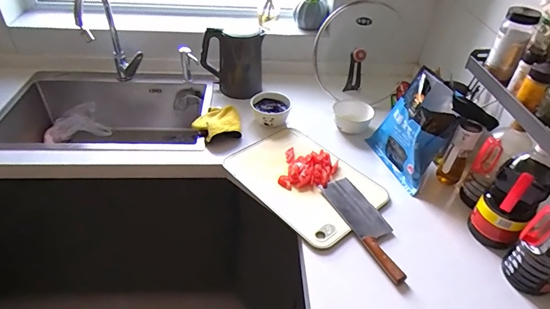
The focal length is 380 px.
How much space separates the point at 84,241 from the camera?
1347mm

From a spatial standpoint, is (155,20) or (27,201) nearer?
(27,201)

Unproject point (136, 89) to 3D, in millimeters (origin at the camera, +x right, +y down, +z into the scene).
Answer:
(-505, -239, 1378)

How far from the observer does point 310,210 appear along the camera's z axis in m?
0.92

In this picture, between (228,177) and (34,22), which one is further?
(34,22)

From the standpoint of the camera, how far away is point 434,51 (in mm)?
1394

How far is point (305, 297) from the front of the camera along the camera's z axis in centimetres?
78.6

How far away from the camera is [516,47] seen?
831 mm

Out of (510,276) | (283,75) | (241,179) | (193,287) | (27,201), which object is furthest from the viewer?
(193,287)

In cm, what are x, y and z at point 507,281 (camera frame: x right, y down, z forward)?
(48.7, 26.8, 79.1)

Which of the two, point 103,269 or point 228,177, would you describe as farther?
point 103,269

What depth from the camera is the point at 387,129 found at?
42.64 inches

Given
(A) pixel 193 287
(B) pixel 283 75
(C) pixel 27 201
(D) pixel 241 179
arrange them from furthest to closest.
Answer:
(A) pixel 193 287
(B) pixel 283 75
(C) pixel 27 201
(D) pixel 241 179

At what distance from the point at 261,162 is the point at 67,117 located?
860 millimetres

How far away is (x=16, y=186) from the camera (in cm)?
108.3

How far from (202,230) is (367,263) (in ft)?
2.53

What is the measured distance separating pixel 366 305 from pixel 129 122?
1.11 m

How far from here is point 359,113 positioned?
1.16m

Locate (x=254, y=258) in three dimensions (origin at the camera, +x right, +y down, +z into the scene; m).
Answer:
(-0.080, 0.412, 1.494)

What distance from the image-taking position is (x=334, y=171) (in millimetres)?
1010

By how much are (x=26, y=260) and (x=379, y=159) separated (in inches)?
48.92

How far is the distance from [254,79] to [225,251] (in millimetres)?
684

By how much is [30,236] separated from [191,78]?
75.7 cm
